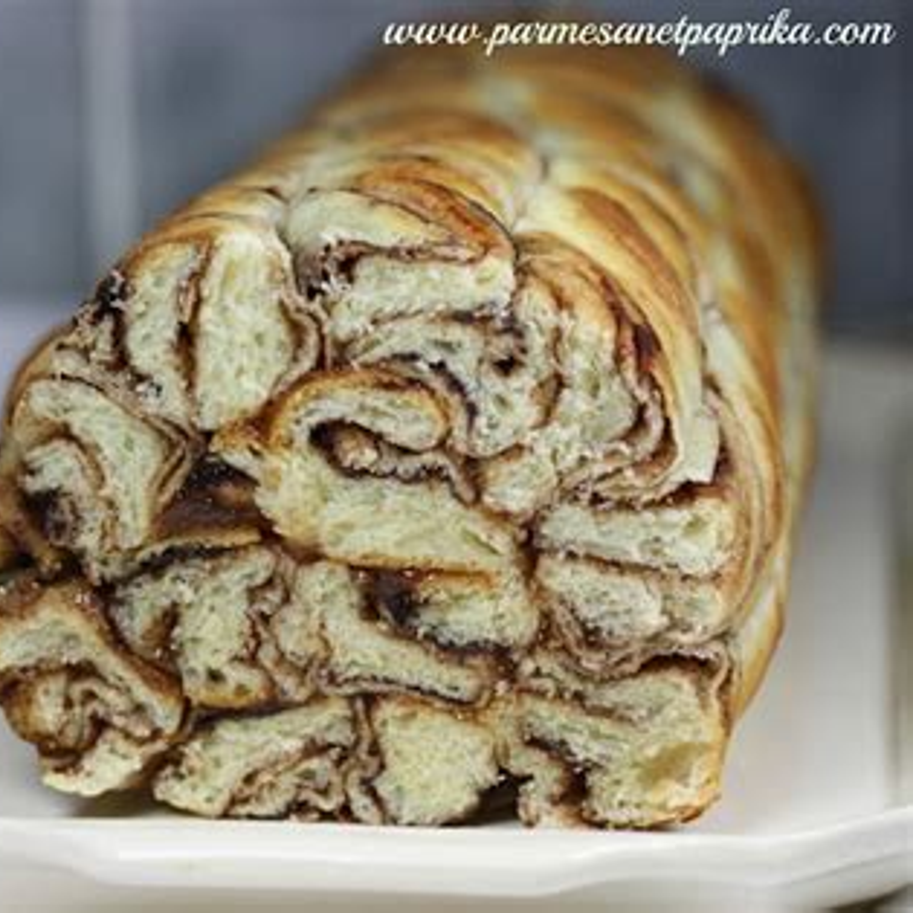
- Kindly provide the distance between the point at 366,331 and the braided chocolate brioche loaf at 415,462. (Unit: cm) No need to be exact. Just the number.
= 2
- Distance of the braided chocolate brioche loaf at 415,462 from the lens? (Unit: cm) No need to be exact. Just the number.
= 60
- What is the distance between the camera and the point at 604,685? (Unit: cm) No need to be exact. Just the number.
= 60
- Depth of the point at 366,331 from the viewer? (Unit: cm) No need to be exact. Just the number.
= 59
